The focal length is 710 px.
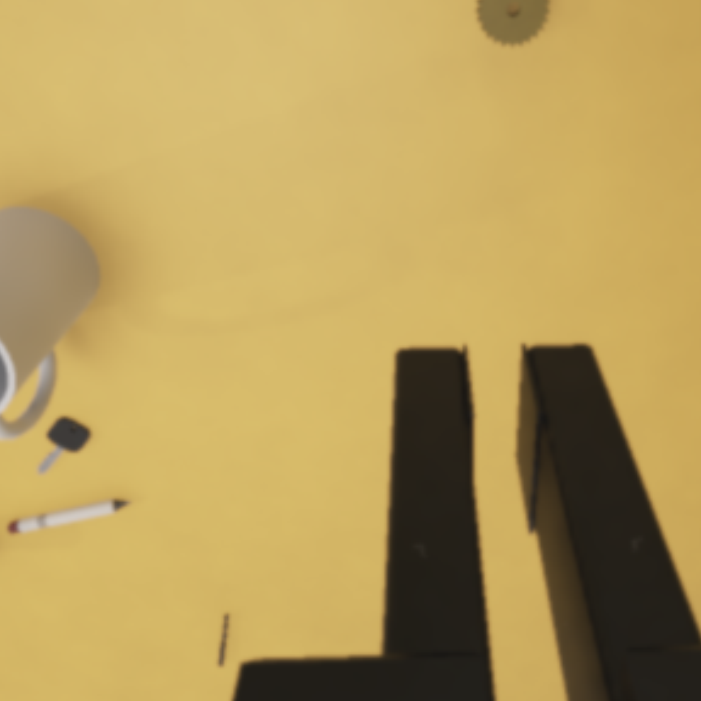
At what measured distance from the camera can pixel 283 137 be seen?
0.395 m

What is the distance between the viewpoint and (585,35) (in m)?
0.342

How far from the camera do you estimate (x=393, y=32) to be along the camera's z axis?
35.4cm

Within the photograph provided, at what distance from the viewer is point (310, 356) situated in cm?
48.2

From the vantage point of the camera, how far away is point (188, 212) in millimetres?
429

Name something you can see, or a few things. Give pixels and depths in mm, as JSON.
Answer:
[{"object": "pen", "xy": [66, 514], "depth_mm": 578}, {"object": "key", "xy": [64, 439], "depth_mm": 540}]

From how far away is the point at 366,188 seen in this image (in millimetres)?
407
